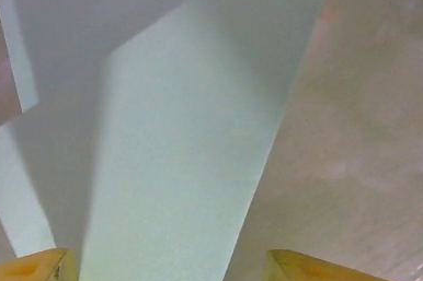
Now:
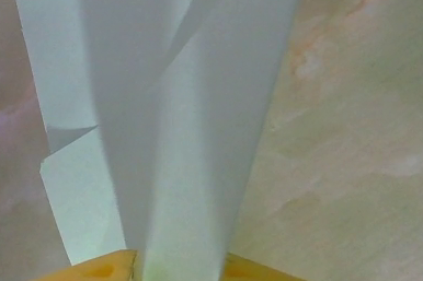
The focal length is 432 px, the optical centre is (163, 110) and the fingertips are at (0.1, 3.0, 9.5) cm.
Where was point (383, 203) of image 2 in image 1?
[314, 203]
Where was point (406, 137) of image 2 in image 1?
[338, 145]
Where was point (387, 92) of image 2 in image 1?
[326, 104]
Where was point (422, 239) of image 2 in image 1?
[344, 235]
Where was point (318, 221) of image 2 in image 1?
[258, 217]
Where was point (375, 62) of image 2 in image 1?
[318, 77]
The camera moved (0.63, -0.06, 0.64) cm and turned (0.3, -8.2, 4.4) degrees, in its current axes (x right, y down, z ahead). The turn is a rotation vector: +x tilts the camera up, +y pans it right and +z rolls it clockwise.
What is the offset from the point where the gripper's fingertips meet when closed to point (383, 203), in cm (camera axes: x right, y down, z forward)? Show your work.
Same point in image 1: (314, 203)
Lens distortion: small
With the camera's turn undone = (314, 203) rotated by (-0.3, 8.2, -4.4) degrees = (395, 196)
Disparity in x = 395 - 383 = 12 px
Pixels from centre = 395 - 163 = 232 px
Depth = (focal length * move right - pixels from centre * move ahead) / disparity = (432 * 0.63 - 232 * 0.64) / 12 = (272.16 - 148.48) / 12 = 123.68 / 12 = 10.3 cm
Right of the camera = (x - centre x) * depth / focal length = (383 - 163) * 10.3 / 432 = 5.2 cm
Down from the camera = (y - centre y) * depth / focal length = (203 - 110) * 10.3 / 432 = 2.2 cm
Offset = (right, down, depth) - fingertips = (5.2, 2.2, 10.3) - (0.1, 3.0, 9.5) = (5.1, -0.8, 0.8) cm
Between the fingers? no
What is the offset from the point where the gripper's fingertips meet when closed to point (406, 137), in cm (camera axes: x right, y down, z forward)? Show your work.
Same point in image 1: (338, 145)
Lens distortion: small
With the camera's turn undone = (338, 145) rotated by (-0.3, 8.2, -4.4) degrees = (417, 133)
Disparity in x = 417 - 406 = 11 px
Pixels from centre = 417 - 163 = 254 px
Depth = (focal length * move right - pixels from centre * move ahead) / disparity = (432 * 0.63 - 254 * 0.64) / 11 = (272.16 - 162.56) / 11 = 109.6 / 11 = 10.0 cm
Right of the camera = (x - centre x) * depth / focal length = (406 - 163) * 10.0 / 432 = 5.6 cm
Down from the camera = (y - centre y) * depth / focal length = (137 - 110) * 10.0 / 432 = 0.6 cm
Offset = (right, down, depth) - fingertips = (5.6, 0.6, 10.0) - (0.1, 3.0, 9.5) = (5.5, -2.4, 0.5) cm
Between the fingers? no
